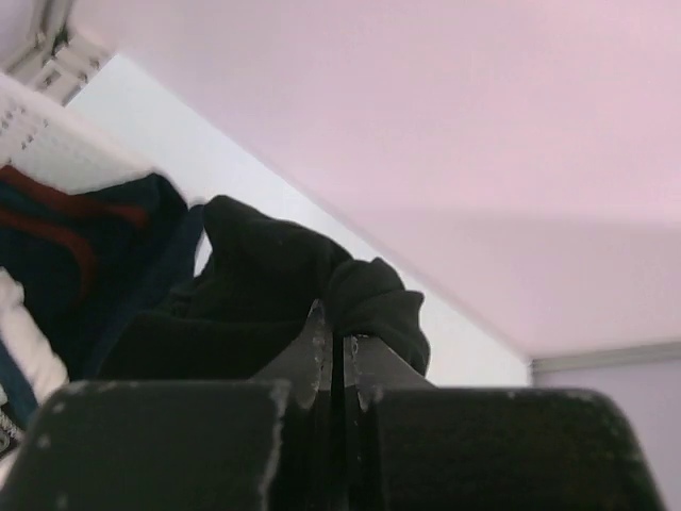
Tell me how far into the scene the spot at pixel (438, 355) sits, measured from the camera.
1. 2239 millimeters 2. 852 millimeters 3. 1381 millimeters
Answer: 2.
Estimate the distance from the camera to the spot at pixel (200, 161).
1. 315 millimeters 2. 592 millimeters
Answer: 2.
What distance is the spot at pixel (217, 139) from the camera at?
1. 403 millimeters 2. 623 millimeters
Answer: 2.
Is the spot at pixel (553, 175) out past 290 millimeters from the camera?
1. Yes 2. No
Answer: 1.
